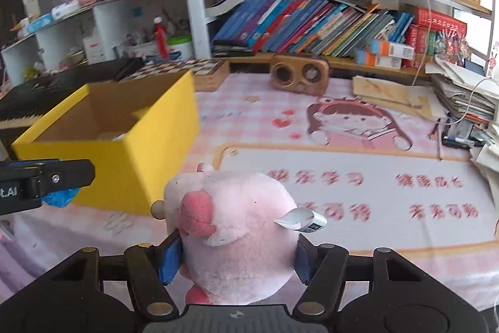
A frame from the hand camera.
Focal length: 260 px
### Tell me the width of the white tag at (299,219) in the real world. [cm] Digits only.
1.1

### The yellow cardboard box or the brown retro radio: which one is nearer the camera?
yellow cardboard box

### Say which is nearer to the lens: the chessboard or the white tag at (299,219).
white tag

